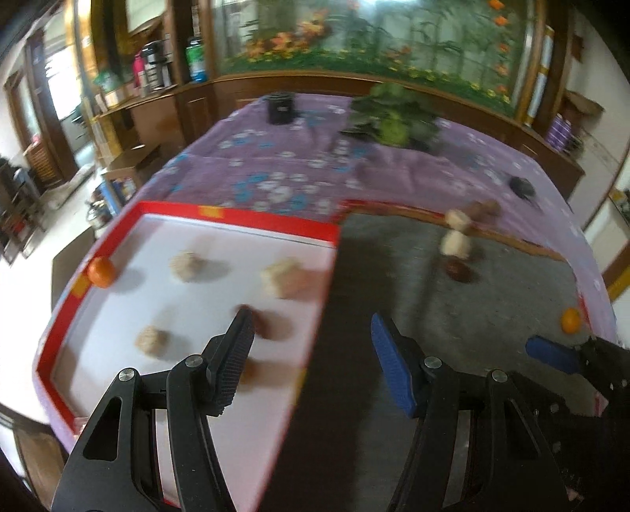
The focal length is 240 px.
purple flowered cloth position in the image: (299, 166)
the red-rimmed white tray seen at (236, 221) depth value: 0.237 meters
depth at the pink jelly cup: no pink jelly cup visible
